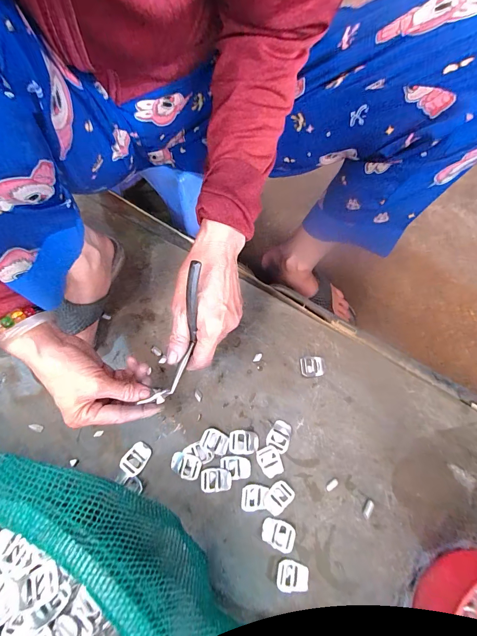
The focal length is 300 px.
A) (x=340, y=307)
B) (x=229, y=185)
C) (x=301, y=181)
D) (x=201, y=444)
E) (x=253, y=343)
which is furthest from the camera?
(x=301, y=181)

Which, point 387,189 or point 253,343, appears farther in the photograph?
point 253,343

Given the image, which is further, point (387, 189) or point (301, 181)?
point (301, 181)

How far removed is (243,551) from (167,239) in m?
0.46

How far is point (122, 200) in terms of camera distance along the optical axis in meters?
0.52

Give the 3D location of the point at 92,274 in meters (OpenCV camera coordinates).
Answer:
(-0.192, -0.057, 0.392)

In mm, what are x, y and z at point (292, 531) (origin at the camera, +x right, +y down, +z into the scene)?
(67, 264, 367)

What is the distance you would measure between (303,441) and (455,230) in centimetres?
64.2

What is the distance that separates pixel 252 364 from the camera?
43.5 cm

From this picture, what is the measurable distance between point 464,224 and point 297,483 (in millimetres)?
720

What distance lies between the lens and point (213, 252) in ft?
0.90

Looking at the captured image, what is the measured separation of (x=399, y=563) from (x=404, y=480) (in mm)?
93

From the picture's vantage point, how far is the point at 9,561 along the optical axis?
291mm

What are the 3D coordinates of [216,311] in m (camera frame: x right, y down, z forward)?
(-0.020, -0.006, 0.275)

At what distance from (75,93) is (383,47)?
271mm

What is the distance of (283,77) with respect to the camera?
0.837ft

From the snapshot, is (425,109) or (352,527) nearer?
(425,109)

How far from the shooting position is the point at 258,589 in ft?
1.17

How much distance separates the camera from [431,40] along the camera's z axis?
9.77 inches

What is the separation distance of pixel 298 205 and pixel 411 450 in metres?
0.54

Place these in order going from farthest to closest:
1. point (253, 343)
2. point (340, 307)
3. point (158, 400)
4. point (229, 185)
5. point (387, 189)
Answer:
point (340, 307), point (253, 343), point (387, 189), point (158, 400), point (229, 185)

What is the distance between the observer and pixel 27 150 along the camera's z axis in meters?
0.20

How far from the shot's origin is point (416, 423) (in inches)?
16.52
